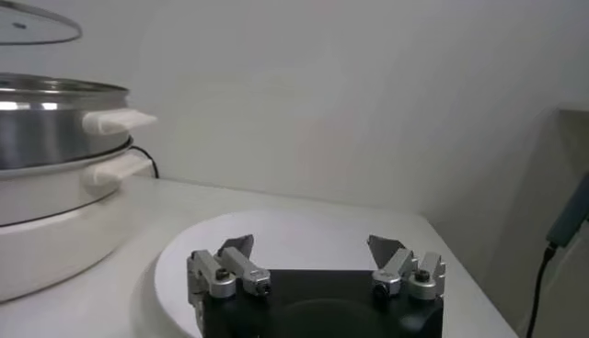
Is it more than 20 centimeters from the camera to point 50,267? yes
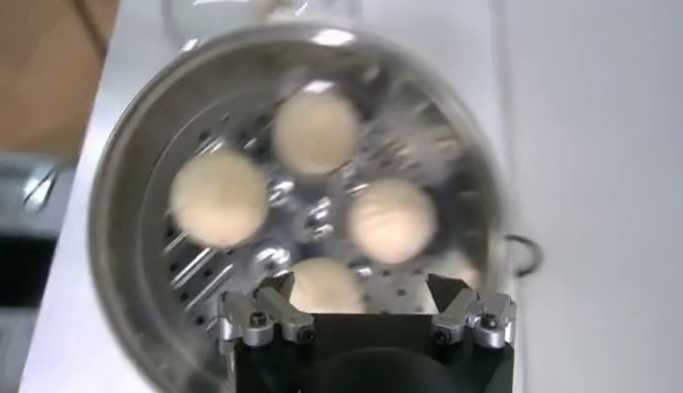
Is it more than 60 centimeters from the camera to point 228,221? no
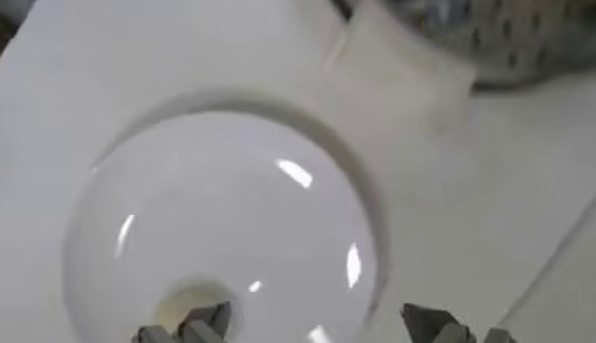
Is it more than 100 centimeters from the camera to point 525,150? no
